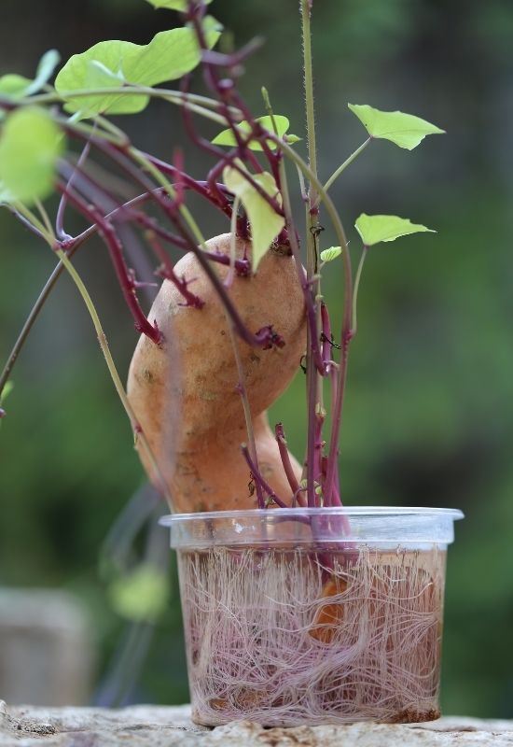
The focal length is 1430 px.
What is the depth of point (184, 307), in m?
0.577
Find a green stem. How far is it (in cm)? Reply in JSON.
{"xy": [102, 343], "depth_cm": 57.8}
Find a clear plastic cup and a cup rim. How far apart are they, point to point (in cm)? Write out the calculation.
Clear plastic cup: at (311, 613), depth ≈ 54.2 cm
Cup rim: at (312, 512), depth ≈ 54.3 cm
Gap in the image plane ≈ 3.8 cm
Depth gap = 54.3 - 54.2 = 0.1 cm
Straight-line distance = sqrt(gap in the image plane^2 + depth gap^2) = sqrt(3.8^2 + 0.1^2) = 3.8 cm
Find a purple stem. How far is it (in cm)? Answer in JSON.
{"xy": [173, 215], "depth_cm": 49.1}
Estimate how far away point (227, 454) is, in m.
0.608
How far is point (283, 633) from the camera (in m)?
0.543
